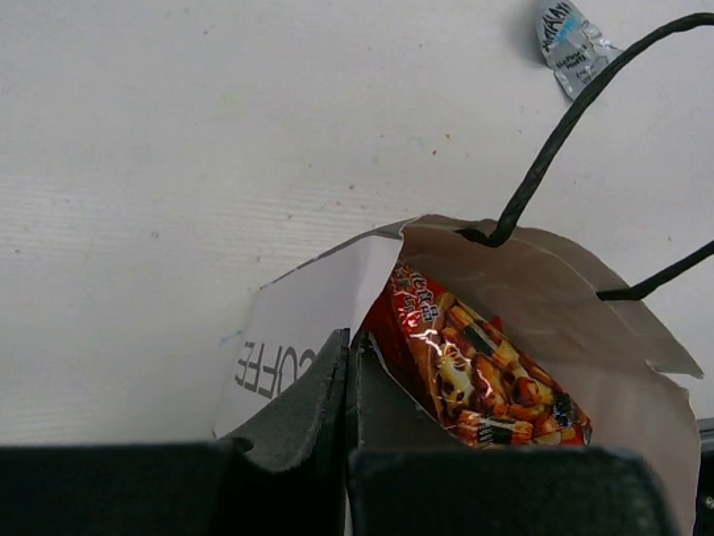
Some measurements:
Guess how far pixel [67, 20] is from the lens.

0.325 meters.

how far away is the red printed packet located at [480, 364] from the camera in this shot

0.149 meters.

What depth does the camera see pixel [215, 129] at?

0.345 meters.

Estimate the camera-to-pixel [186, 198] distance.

0.335 meters.

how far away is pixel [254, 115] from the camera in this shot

0.354 meters.

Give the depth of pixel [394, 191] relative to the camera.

0.379 meters.

